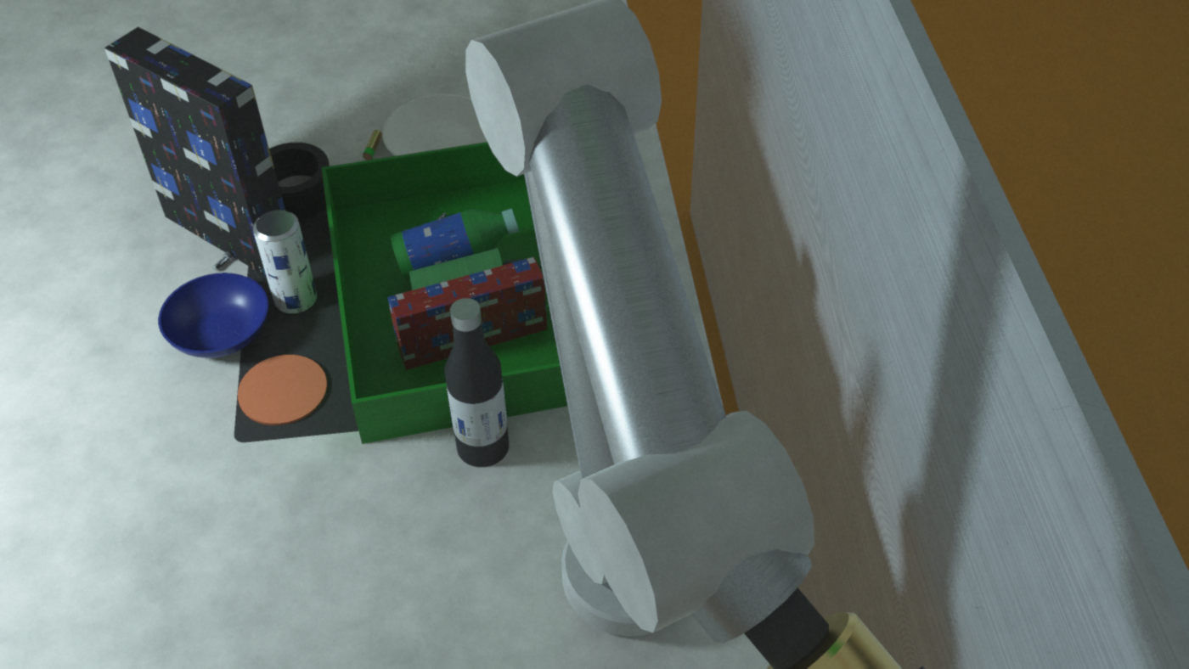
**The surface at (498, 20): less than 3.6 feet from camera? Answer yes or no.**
No

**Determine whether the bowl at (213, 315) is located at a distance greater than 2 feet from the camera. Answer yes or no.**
Yes

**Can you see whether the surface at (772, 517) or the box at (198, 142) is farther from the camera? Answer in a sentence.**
From the camera's viewpoint, the farther of the surface at (772, 517) and the box at (198, 142) is the box at (198, 142).

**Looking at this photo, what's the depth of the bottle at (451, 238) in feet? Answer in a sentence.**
Measured from the camera, the bottle at (451, 238) is 5.2 feet away.

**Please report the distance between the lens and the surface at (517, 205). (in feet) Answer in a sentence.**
In camera coordinates, the surface at (517, 205) has a depth of 5.7 feet.

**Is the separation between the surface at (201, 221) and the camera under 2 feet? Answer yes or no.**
No

